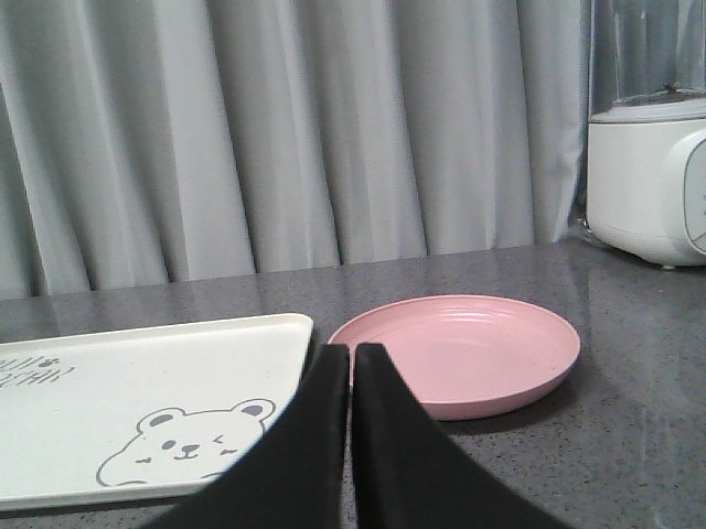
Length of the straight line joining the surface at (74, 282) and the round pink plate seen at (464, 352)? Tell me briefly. I'd say 63.3 centimeters.
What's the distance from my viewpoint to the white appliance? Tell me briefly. Approximately 59.3 centimeters.
